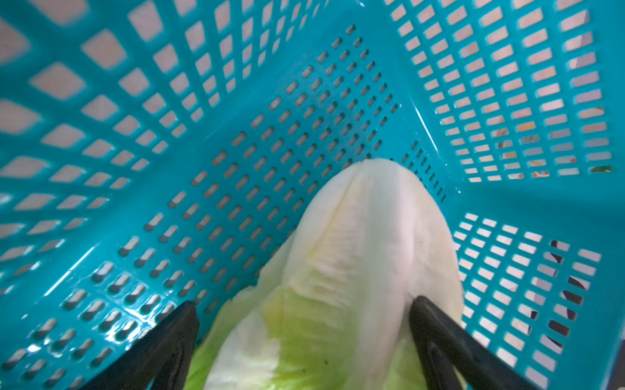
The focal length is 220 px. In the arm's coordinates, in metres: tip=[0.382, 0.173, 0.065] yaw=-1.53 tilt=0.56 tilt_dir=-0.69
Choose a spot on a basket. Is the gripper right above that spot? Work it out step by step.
Basket: at (185, 115)
Spot straight below the gripper: (270, 263)
Gap right in the picture ≈ -0.044 m
Gap up in the picture ≈ 0.078 m
Picture right, in the arm's axes = (cos(yaw), sin(yaw)) = (cos(-1.53), sin(-1.53)) = (0.041, -0.999)
Picture up, in the arm's axes = (-sin(yaw), cos(yaw)) = (0.999, 0.041)
Move = gap right × picture right + gap up × picture up = -0.044 × (0.041, -0.999) + 0.078 × (0.999, 0.041) = (0.076, 0.047) m
New position = tip + move = (0.382, 0.173) + (0.076, 0.047) = (0.458, 0.220) m
Length of the move = √(0.076² + 0.047²) = 0.089 m
Lined up (within 0.02 m)? 0.089 ≥ 0.02, so no
